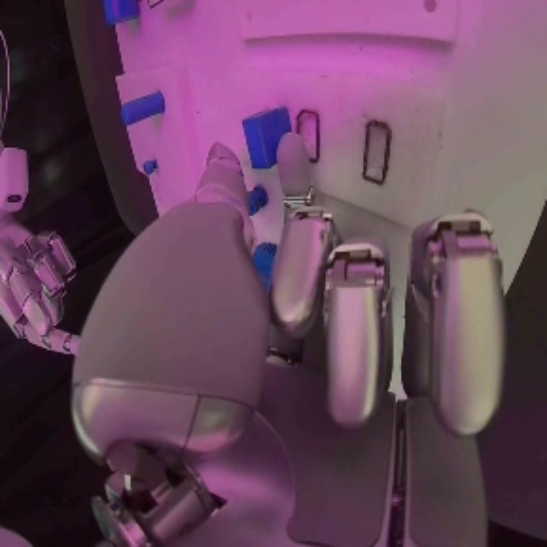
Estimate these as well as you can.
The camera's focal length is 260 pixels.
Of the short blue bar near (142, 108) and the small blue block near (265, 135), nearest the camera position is the small blue block.
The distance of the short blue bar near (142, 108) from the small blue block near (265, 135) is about 5 inches.
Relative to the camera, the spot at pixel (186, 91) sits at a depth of 7 inches.
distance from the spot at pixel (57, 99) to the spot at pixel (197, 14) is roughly 34 inches
